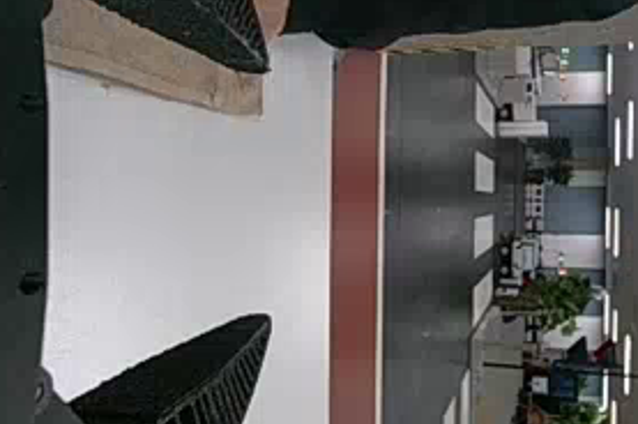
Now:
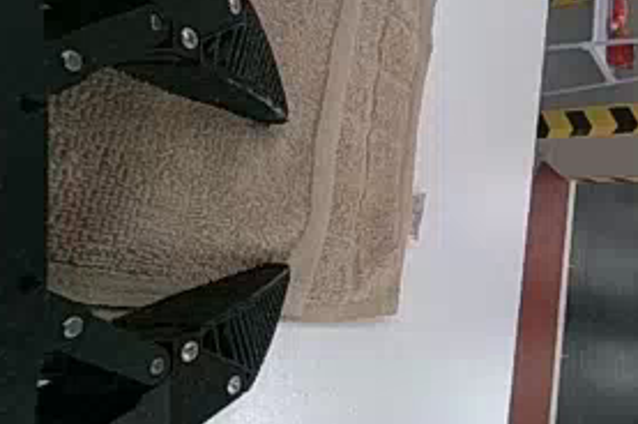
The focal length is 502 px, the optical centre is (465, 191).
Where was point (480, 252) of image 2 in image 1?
[302, 87]
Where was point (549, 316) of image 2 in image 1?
[370, 178]
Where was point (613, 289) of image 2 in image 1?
[428, 152]
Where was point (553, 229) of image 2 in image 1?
[369, 99]
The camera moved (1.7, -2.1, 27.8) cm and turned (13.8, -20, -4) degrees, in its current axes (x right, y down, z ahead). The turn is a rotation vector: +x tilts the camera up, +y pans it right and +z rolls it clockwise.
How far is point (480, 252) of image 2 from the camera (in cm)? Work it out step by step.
Match in image 1: (302, 87)
Lens distortion: small
Without the rotation = (302, 87) rotated by (-13.8, 20, 4) degrees = (488, 208)
Parallax in y = 208 − 252 = -44 px
Pixels from centre = 208 − 191 = 17 px
Depth = (focal length × move down − pixels from centre × move ahead) ÷ parallax = (502 × (-2.1) − 17 × 27.8) ÷ (-44) = (-1054.2 − 472.6) ÷ (-44) = -1526.8 ÷ (-44) = 34.7 cm
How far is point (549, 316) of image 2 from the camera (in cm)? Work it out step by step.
Match in image 1: (370, 178)
Lens distortion: small
Without the rotation = (370, 178) rotated by (-13.8, 20, 4) degrees = (544, 301)
Parallax in y = 301 − 316 = -15 px
Pixels from centre = 301 − 191 = 110 px
Depth = (focal length × move down − pixels from centre × move ahead) ÷ parallax = (502 × (-2.1) − 110 × 27.8) ÷ (-15) = (-1054.2 − 3058) ÷ (-15) = -4112.2 ÷ (-15) = 274.1 cm
